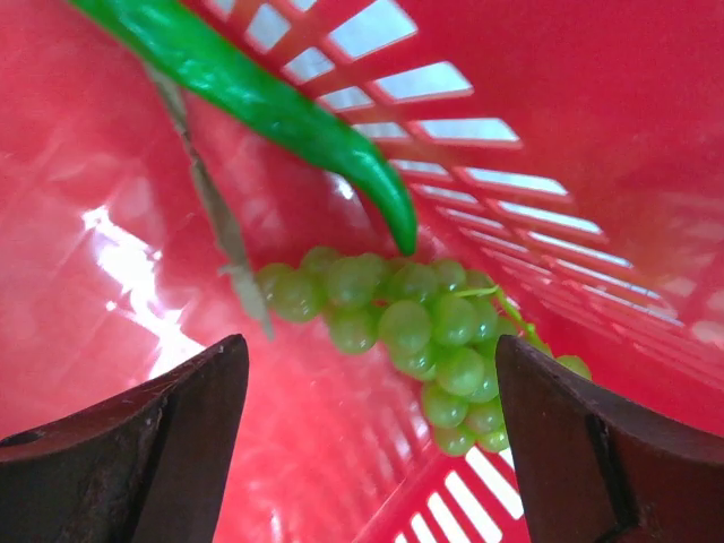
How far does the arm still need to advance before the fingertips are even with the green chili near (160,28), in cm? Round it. 7
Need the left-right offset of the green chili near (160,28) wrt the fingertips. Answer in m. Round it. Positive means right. -0.06
